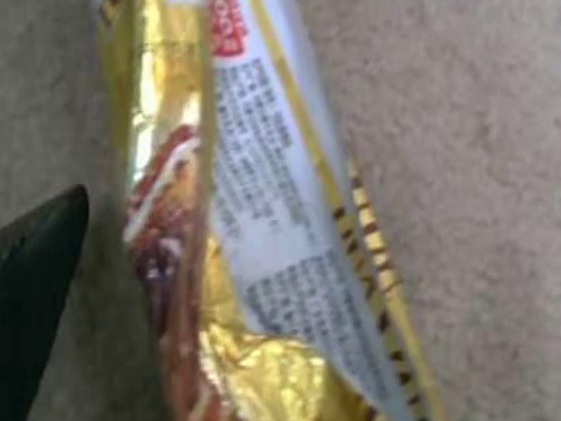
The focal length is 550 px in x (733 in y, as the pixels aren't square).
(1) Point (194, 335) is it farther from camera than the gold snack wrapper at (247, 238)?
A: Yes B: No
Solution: B
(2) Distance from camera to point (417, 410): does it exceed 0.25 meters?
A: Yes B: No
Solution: B
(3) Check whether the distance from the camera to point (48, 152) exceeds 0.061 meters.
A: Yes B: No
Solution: A
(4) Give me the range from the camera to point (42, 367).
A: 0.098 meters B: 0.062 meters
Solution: A
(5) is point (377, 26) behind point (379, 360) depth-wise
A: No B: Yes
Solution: B
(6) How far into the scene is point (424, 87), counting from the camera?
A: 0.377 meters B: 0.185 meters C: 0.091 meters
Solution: B
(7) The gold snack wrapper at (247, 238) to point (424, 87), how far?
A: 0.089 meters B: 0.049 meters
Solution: A
